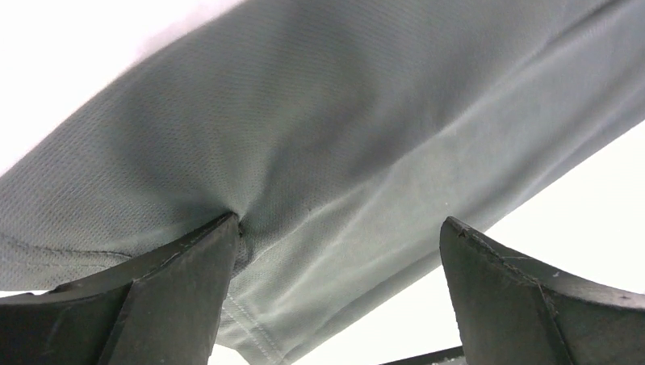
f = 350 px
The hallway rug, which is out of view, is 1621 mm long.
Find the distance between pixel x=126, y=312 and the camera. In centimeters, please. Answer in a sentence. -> From the look of it, pixel x=126, y=312 is 7.5 cm from the camera.
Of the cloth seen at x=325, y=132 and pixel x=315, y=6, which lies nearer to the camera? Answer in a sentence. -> Of the two, the cloth seen at x=325, y=132 and pixel x=315, y=6, the one nearest the camera is pixel x=315, y=6.
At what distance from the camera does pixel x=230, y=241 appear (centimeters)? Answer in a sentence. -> The depth of pixel x=230, y=241 is 14.2 cm.
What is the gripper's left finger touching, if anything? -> The left finger appears to be touching the grey fabric.
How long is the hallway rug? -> The hallway rug is 1621 mm long.
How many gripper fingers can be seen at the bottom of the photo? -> There are two gripper fingers.
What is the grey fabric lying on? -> A white surface
